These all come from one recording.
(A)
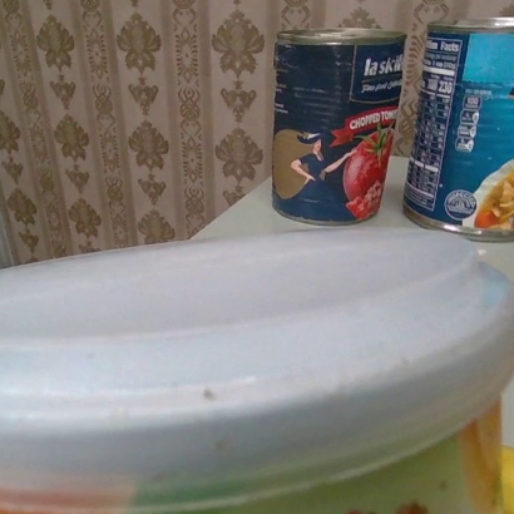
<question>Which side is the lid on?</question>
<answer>right</answer>
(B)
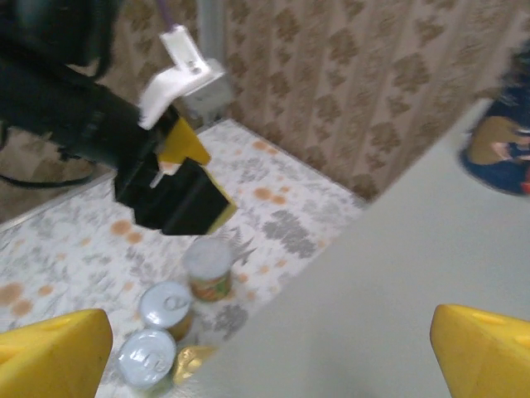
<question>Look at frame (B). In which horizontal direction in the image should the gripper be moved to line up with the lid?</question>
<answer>left</answer>
